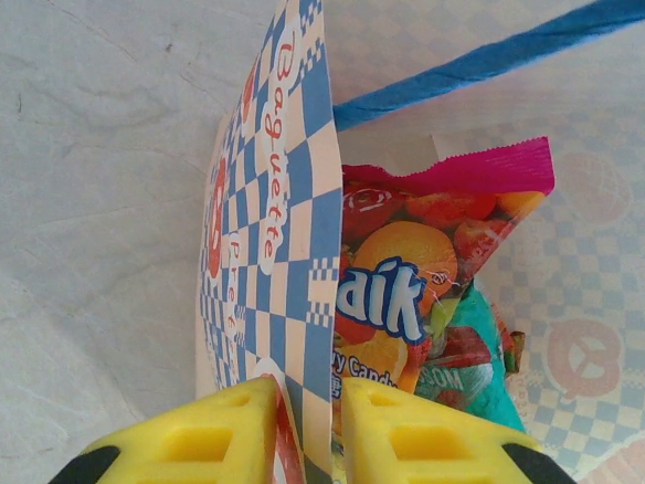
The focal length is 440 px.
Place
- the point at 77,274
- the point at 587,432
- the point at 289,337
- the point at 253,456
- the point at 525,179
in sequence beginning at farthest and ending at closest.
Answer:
the point at 77,274 > the point at 587,432 > the point at 525,179 > the point at 289,337 > the point at 253,456

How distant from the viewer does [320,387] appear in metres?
0.08

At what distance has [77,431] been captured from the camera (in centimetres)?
28.6

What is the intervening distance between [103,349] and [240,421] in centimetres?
27.0

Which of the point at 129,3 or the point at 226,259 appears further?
the point at 129,3

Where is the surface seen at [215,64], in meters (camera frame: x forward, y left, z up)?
(0.346, 0.086, 0.144)

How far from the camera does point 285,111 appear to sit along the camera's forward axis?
104mm

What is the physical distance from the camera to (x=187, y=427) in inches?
2.74

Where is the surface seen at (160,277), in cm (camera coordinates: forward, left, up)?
(31.6, 12.0, -2.7)

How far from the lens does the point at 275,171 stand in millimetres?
111

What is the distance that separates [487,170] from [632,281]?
5.76 inches

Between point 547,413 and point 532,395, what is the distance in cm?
1.5

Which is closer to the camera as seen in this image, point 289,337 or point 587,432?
point 289,337

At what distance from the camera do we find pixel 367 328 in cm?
19.1

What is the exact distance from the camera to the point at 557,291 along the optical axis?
1.008ft

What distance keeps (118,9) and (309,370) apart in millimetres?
340

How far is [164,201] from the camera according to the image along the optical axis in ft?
1.05

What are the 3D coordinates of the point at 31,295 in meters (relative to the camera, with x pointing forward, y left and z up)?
(0.281, 0.194, -0.036)

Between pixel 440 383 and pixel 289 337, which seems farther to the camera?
pixel 440 383

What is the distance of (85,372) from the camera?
291 mm

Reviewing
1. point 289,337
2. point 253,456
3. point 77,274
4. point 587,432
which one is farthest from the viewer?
point 77,274

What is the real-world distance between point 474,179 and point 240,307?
0.405 ft

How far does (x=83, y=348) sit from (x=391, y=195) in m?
0.23
